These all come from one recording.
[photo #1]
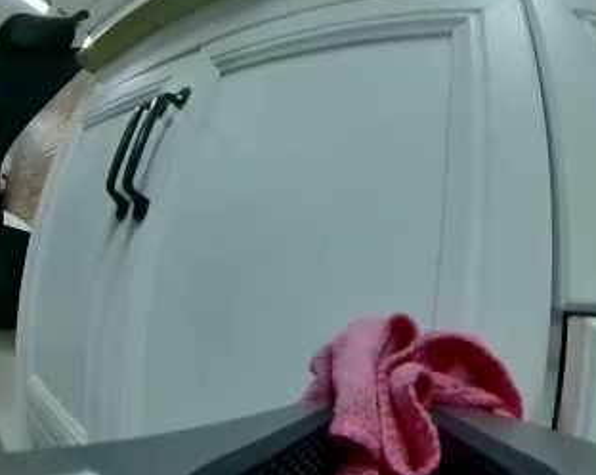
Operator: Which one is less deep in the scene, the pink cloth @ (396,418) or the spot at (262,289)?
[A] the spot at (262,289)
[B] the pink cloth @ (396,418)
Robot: B
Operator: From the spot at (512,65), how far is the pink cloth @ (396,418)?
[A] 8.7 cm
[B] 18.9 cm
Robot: B
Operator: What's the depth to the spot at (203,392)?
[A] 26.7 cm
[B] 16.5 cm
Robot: B
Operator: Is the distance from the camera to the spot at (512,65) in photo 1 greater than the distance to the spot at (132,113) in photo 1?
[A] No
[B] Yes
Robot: A
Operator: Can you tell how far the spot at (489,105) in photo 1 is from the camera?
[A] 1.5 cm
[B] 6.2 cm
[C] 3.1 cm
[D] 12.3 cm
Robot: D
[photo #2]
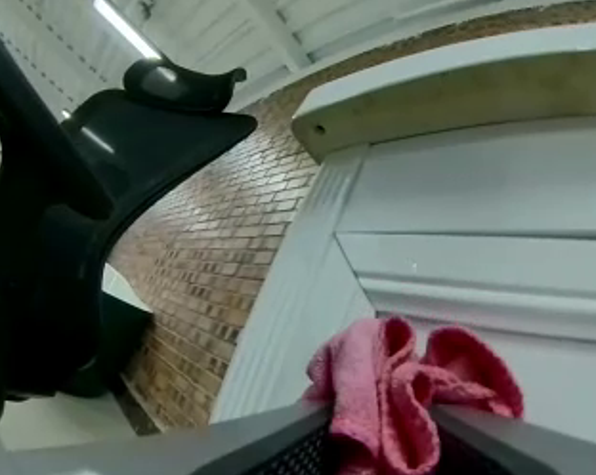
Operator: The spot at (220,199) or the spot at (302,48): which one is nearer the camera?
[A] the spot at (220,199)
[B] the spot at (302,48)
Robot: A
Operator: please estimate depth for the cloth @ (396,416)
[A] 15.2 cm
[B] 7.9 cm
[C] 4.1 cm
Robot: B
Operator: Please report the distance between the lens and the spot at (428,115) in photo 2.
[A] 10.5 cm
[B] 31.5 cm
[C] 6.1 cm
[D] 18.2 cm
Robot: D
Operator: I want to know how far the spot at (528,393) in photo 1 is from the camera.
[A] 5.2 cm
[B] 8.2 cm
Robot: B
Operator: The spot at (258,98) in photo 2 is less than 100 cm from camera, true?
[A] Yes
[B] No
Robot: B
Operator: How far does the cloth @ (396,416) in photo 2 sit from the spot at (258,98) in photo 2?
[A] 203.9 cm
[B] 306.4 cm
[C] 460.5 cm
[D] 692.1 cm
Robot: B
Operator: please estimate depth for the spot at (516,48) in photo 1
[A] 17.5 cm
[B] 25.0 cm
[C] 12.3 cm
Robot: C
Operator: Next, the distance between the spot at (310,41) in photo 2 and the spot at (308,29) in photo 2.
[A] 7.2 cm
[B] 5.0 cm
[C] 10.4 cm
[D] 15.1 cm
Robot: C
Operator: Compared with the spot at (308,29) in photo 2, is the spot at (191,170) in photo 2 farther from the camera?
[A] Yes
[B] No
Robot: B
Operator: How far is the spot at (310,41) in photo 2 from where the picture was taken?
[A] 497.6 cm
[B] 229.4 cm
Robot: B
